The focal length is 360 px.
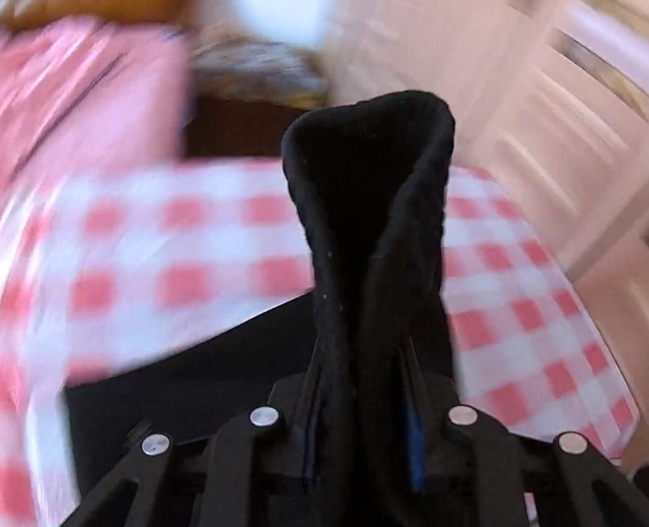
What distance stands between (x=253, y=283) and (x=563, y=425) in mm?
440

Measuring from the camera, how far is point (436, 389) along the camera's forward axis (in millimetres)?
88

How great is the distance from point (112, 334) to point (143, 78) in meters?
0.854

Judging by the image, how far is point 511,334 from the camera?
44.2 centimetres

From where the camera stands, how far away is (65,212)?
1.267ft

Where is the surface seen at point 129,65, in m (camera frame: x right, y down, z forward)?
(-0.626, -0.603, 0.879)

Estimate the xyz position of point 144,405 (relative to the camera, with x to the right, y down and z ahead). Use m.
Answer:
(-0.163, 0.124, 0.275)

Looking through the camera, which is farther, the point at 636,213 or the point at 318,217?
the point at 636,213

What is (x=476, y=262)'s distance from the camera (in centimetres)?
51.2

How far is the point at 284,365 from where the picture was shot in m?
0.330

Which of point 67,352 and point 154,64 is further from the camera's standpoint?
point 154,64

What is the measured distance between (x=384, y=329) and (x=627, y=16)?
0.686m

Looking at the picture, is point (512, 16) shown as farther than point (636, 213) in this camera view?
Yes

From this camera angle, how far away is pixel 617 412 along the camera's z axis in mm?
394

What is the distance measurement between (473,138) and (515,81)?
0.181m

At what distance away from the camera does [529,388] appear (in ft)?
1.294

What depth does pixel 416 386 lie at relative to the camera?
9.0 cm

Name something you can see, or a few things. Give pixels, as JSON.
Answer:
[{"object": "black pants", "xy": [373, 237]}, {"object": "pink quilt", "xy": [17, 96]}]
